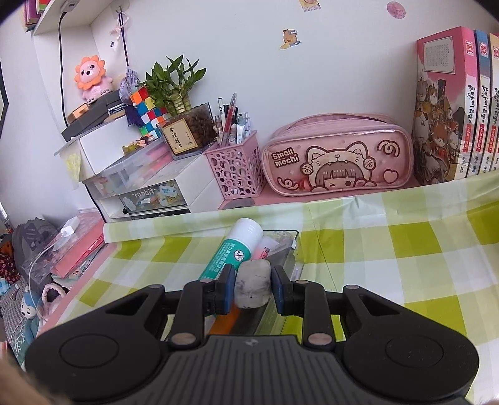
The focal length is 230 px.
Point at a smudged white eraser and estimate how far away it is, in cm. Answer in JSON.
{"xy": [252, 290], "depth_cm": 13.1}
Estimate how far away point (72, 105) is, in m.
0.327
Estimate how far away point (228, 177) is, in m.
0.402
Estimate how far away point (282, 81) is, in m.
0.335
